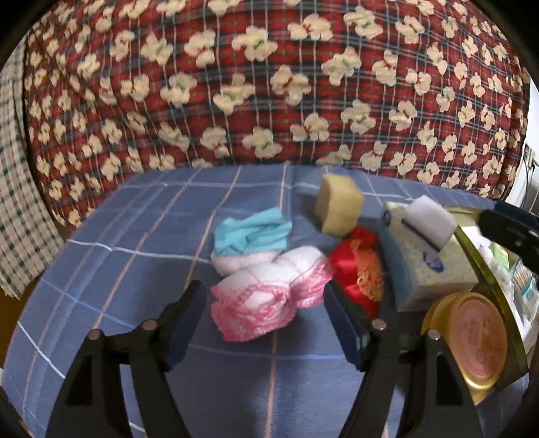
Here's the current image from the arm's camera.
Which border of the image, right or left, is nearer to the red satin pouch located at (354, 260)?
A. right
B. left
A
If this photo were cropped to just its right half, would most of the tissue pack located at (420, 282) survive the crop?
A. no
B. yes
B
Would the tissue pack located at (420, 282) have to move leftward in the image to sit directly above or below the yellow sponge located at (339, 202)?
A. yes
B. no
A
